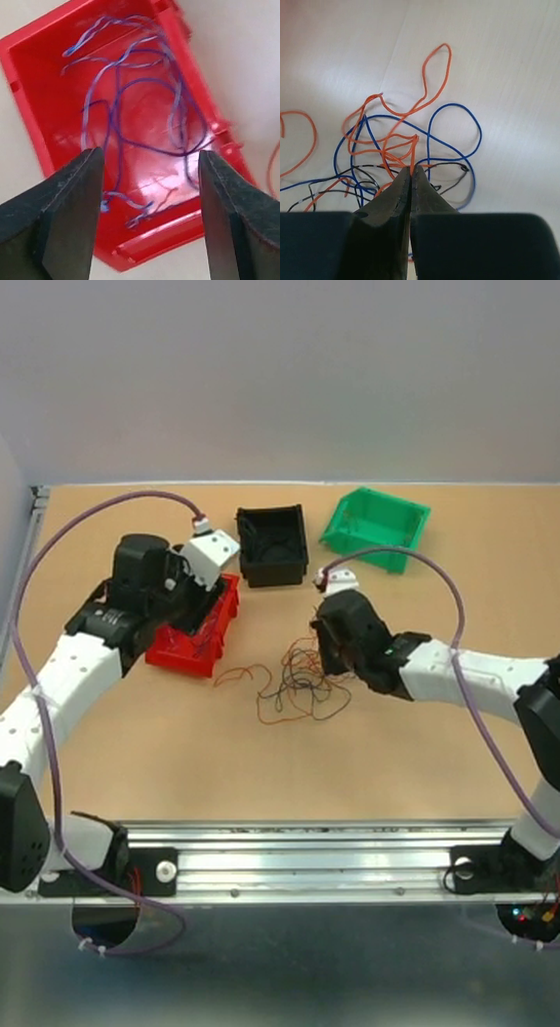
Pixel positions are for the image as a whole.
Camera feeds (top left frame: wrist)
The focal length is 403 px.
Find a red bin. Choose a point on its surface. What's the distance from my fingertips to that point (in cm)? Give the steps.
Where the fingertips would meet: at (149, 156), depth ≈ 14.9 cm
Red bin: at (24, 81), depth ≈ 26.8 cm
Ahead = object depth − fingertip depth = 26.8 − 14.9 = 11.9 cm
Right of the fingertips ≈ -8.8 cm
Down from the fingertips ≈ -3.7 cm
Total distance = √(ahead² + right² + down²) = √(11.9² + (-8.8)² + (-3.7)²) = 15.3 cm
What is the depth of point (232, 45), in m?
0.312
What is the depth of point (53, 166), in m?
0.255
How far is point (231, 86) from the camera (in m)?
0.310
